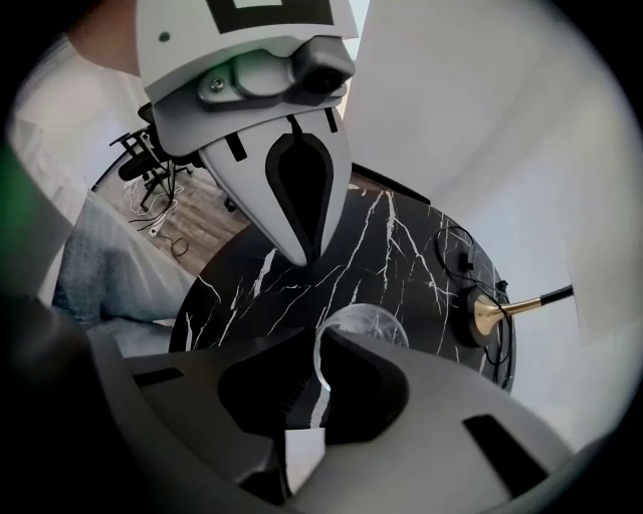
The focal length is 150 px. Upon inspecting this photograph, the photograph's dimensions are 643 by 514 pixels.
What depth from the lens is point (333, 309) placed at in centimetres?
21.7

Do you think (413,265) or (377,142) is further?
(377,142)

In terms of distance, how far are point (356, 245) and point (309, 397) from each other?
248 millimetres

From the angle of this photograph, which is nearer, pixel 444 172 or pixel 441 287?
pixel 441 287

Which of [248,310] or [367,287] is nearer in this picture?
[248,310]

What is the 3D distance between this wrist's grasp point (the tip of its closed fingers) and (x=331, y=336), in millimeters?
18

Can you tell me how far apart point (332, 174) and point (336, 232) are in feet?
0.575

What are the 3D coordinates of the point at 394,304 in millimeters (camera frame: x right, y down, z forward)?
(117, 79, 228)

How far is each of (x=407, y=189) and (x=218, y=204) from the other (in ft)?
5.842

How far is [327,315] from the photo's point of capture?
0.213 meters

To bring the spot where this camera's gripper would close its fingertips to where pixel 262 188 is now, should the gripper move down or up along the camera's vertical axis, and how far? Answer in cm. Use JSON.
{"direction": "up", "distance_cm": 9.0}

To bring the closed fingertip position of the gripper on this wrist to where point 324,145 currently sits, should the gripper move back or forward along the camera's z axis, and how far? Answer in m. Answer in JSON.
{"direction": "back", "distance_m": 0.021}

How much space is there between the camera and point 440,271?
10.37 inches

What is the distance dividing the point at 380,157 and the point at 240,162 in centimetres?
155.8

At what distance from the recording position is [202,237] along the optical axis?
3.241 ft

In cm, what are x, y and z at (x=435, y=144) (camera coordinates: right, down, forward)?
(89.5, -89.0, 87.2)

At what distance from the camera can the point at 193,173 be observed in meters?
1.238

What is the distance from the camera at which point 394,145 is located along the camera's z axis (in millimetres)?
1059

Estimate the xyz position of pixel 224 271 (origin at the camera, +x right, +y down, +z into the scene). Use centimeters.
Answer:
(-15.9, 2.5, 22.1)

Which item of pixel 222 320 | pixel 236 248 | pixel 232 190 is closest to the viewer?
pixel 232 190

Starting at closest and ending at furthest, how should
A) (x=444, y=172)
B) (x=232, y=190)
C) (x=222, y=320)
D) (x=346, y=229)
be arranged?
(x=232, y=190), (x=222, y=320), (x=346, y=229), (x=444, y=172)

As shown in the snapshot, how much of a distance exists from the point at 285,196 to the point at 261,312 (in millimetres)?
180

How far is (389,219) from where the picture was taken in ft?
0.986

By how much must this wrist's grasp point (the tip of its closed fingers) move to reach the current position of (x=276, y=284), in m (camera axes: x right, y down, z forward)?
(-0.062, -0.010, 0.117)

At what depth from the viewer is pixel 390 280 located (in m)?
0.245

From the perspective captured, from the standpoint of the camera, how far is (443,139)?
80.4 centimetres

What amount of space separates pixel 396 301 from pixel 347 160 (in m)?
0.221
